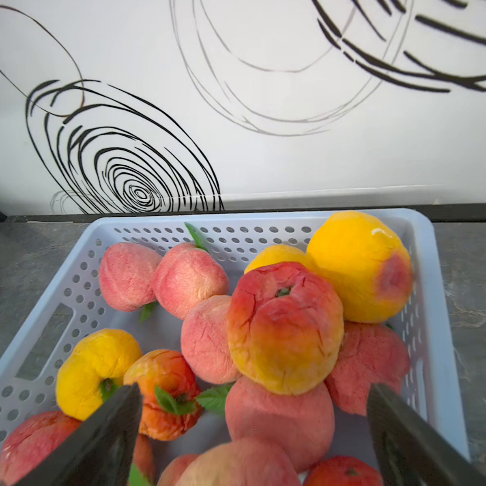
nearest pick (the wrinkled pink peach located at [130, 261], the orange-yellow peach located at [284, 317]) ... The orange-yellow peach.
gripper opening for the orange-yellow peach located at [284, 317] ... 6.3 centimeters.
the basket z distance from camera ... 23.4 centimeters.
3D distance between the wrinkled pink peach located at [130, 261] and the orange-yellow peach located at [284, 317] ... 20.5 centimeters.
